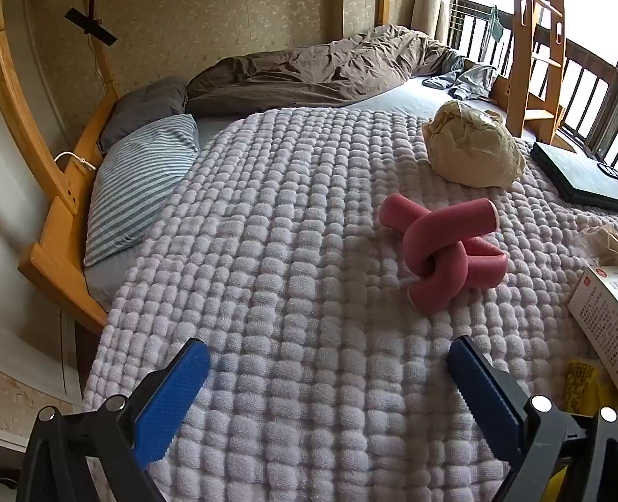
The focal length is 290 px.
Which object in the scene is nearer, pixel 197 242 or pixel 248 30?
pixel 197 242

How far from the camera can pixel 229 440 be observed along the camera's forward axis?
0.281 feet

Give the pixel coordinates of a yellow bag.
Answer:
(583, 381)

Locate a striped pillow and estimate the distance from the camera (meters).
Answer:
[143, 185], 0.650 meters

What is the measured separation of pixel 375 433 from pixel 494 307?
0.256 feet

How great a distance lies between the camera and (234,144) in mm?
202

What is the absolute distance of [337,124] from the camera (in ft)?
0.70

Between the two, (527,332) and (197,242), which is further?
(197,242)

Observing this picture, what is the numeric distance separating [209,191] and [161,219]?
0.114 ft

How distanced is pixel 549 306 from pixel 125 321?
21.2cm

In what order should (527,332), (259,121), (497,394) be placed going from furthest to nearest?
(259,121) > (527,332) > (497,394)

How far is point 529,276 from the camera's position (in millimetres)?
119

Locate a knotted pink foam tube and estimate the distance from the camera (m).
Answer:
[442, 260], 0.102 m

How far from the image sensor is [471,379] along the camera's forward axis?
0.258 ft

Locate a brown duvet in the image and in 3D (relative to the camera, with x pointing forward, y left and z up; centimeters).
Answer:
(311, 72), at (125.4, -0.1, 90.0)

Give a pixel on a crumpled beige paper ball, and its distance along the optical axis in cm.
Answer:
[473, 145], 14.4 cm

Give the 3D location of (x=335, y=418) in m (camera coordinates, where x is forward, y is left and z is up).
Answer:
(0.090, -0.009, -0.059)

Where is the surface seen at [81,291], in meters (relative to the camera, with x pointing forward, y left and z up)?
(0.565, 0.589, -0.093)

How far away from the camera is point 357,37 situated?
1.58 m

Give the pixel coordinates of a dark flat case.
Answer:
(583, 178)

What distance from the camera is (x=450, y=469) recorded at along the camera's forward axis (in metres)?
0.07

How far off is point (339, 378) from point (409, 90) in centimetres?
155.7

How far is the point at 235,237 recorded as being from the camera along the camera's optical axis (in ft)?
0.48
